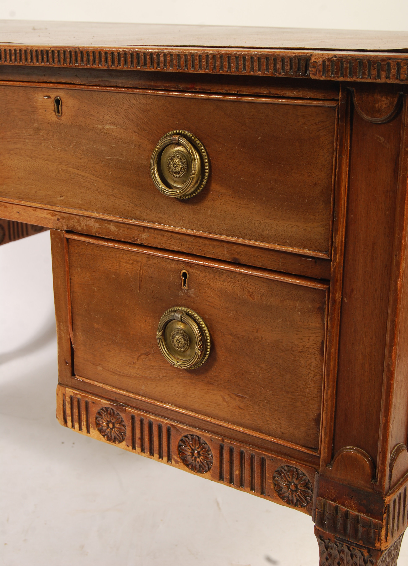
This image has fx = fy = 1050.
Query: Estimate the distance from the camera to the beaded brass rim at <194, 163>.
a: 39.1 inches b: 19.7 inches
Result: a: 39.1 inches
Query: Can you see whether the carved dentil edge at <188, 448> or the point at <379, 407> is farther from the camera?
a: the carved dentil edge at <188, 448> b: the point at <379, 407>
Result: a: the carved dentil edge at <188, 448>
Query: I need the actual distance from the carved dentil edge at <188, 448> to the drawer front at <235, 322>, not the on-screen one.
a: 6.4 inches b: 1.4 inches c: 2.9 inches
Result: a: 6.4 inches
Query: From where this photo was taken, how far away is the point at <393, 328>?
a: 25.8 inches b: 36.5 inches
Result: b: 36.5 inches
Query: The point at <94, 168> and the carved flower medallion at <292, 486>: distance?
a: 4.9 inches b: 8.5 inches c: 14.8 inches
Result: c: 14.8 inches
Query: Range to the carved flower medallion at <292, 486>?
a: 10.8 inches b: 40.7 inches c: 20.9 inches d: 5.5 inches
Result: b: 40.7 inches
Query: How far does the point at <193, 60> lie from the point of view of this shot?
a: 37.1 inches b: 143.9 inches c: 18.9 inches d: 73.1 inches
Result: a: 37.1 inches
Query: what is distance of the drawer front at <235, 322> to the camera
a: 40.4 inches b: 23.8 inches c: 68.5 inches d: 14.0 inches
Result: a: 40.4 inches
